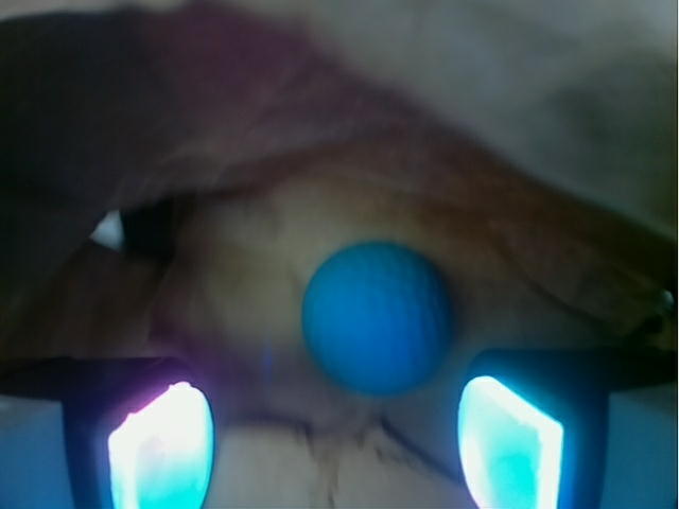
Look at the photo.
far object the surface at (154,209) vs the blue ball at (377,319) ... surface at (154,209)
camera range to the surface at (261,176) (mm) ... 114
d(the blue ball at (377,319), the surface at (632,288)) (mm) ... 76
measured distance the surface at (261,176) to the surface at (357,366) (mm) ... 66
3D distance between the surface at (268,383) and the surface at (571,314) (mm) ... 93
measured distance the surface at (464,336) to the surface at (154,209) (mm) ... 105
